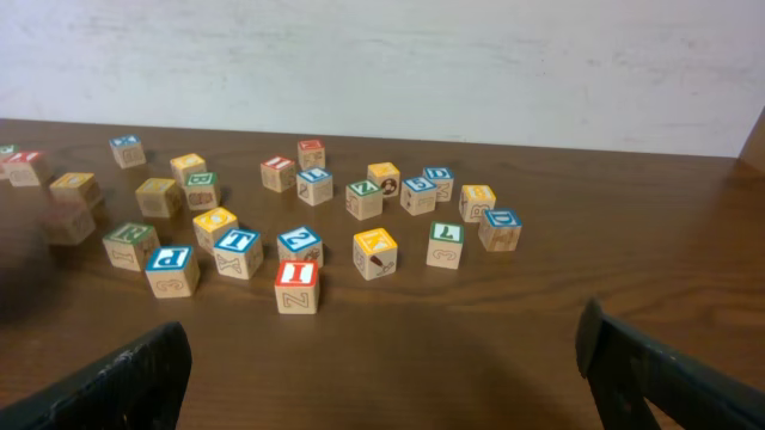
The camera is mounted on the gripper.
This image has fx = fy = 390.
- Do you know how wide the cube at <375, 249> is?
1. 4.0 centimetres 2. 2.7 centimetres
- 1
